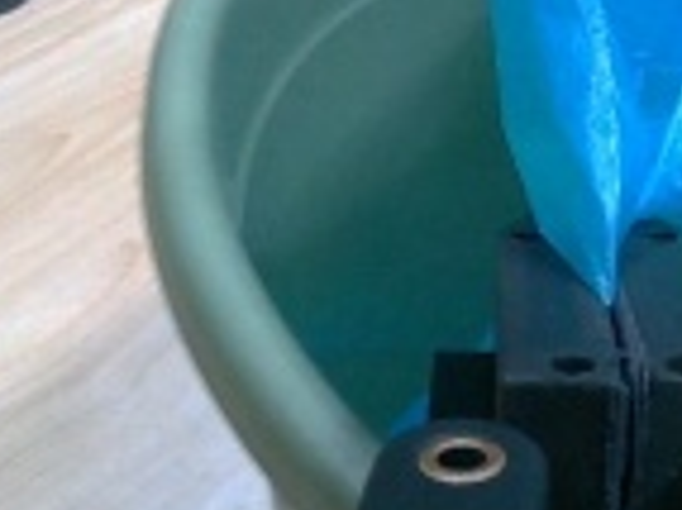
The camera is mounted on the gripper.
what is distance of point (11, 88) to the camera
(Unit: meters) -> 0.447m.
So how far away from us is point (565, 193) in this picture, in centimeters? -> 10.5cm.
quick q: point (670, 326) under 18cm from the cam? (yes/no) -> Yes.
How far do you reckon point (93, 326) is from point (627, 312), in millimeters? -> 296mm.
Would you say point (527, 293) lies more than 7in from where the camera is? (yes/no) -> No.
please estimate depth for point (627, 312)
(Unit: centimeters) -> 9.0cm.
